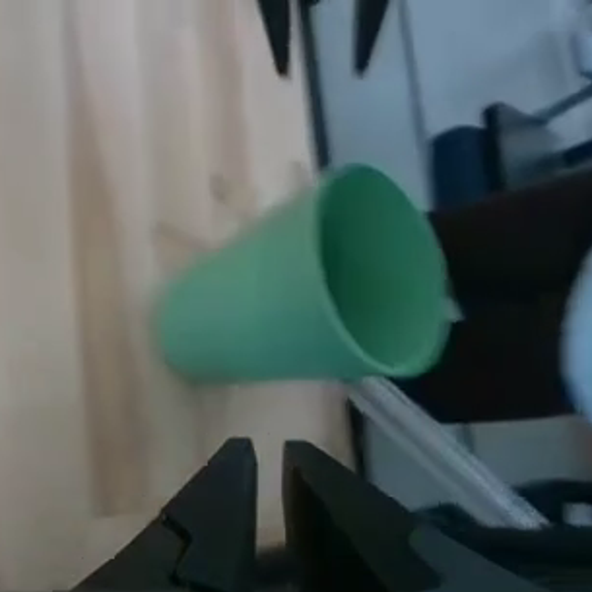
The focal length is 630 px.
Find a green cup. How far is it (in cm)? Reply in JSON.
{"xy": [313, 301], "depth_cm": 22.3}
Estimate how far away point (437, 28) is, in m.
2.139
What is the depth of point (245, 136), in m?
0.388
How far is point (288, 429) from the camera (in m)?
0.377
